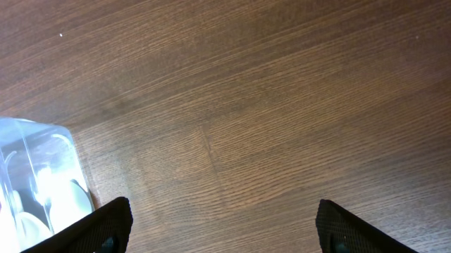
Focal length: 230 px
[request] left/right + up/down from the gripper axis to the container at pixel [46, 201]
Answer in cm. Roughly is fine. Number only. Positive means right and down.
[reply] [-22, 13]
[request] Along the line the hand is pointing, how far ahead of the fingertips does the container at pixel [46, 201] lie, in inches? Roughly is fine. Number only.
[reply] 5
